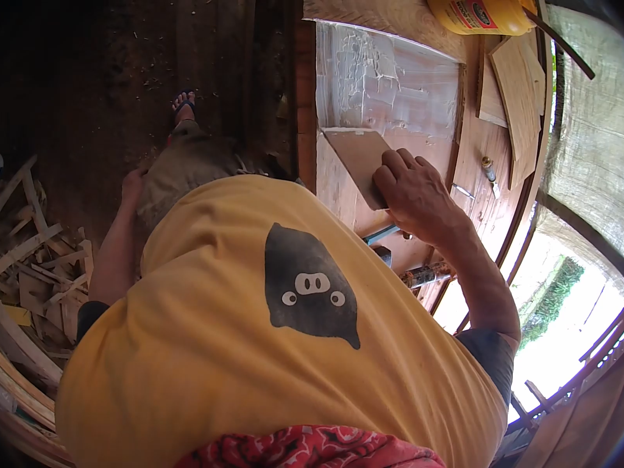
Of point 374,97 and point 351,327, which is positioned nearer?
point 351,327

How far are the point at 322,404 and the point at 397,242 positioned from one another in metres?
0.552

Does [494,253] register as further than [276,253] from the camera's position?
Yes

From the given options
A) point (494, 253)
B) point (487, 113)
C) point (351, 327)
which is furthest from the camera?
point (494, 253)

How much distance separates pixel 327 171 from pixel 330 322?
1.068ft

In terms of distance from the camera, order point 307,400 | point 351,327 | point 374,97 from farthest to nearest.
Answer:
point 374,97 → point 351,327 → point 307,400

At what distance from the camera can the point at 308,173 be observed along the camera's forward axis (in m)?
0.435

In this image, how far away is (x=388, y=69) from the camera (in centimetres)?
36.5

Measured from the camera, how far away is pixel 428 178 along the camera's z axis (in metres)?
0.281

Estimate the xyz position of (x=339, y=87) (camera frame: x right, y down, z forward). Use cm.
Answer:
(4.7, -25.3, 35.9)

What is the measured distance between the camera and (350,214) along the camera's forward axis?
20.01 inches

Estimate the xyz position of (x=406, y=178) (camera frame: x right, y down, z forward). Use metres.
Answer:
(0.119, -0.070, 0.281)

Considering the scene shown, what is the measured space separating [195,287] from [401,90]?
485mm

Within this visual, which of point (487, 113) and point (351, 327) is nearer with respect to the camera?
point (351, 327)

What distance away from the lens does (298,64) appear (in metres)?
0.342

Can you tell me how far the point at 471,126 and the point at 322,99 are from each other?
0.422 m

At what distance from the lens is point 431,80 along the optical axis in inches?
15.78

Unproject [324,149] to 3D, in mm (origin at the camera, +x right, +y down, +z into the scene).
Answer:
(23, -152, 413)

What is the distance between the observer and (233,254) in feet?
0.638

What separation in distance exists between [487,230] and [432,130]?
21.79 inches

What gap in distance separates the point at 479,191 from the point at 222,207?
0.752m

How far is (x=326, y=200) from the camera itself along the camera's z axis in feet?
1.533

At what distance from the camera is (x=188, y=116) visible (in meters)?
0.891
